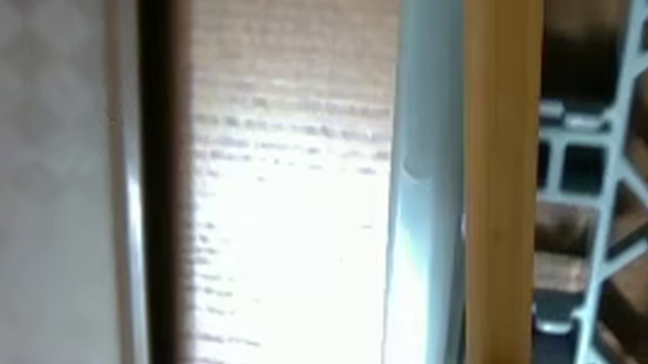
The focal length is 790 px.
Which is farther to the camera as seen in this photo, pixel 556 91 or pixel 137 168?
pixel 137 168

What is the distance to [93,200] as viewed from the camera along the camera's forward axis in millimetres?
229

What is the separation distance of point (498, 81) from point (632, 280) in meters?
0.148

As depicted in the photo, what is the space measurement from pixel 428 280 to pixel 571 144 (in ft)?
0.298

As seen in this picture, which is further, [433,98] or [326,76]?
[326,76]

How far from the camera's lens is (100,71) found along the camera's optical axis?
215mm

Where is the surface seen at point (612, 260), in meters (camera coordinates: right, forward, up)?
(0.073, 0.191, -0.020)

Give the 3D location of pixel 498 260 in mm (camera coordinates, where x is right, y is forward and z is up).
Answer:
(19, 83, -8)

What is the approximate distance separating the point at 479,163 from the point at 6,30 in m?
0.170

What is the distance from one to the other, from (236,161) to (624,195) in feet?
0.336

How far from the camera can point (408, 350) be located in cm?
11.1

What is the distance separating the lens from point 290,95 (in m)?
0.209

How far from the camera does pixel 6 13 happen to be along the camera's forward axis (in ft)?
0.707

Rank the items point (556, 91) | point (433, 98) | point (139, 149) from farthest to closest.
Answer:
point (139, 149) → point (556, 91) → point (433, 98)

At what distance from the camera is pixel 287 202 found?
0.220 meters

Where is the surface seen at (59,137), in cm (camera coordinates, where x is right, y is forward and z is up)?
(-6.8, 22.5, 1.2)

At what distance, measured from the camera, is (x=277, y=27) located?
203 mm

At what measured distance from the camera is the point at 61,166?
0.228 meters

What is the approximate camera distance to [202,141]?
8.62 inches

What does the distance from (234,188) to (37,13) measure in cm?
6.4

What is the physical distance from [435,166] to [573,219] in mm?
111

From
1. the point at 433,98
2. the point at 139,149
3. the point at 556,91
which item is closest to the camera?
the point at 433,98

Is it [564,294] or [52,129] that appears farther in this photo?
[52,129]
